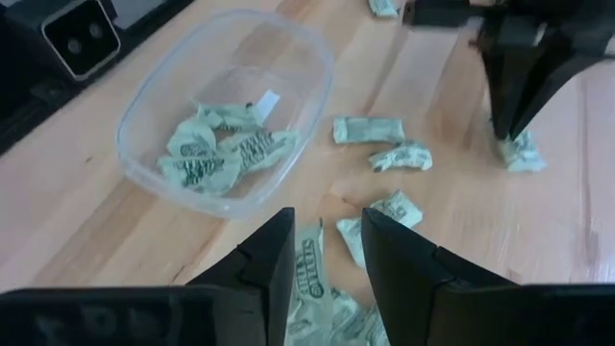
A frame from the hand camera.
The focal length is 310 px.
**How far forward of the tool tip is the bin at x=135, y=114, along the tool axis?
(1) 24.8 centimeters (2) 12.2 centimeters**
(2)

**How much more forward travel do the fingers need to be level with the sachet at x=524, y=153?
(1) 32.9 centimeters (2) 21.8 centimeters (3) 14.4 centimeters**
(3)

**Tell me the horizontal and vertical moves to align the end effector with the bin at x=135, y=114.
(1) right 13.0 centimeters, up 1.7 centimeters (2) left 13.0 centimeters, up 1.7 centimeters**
(2)

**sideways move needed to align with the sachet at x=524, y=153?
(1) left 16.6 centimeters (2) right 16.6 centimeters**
(2)

